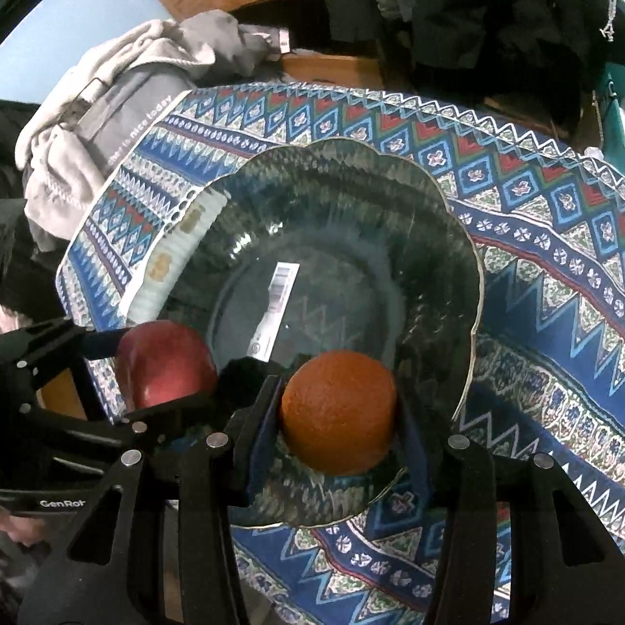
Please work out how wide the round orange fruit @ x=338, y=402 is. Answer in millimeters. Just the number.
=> 39
